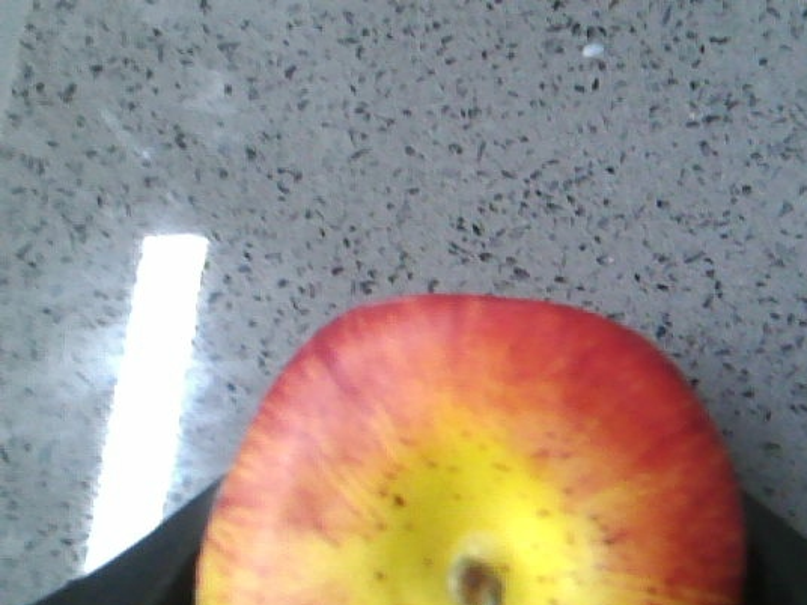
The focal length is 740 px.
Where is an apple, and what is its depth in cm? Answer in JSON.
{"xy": [475, 527], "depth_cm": 8.1}
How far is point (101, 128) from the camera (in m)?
0.165
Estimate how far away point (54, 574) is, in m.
0.145
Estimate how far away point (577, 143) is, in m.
0.161
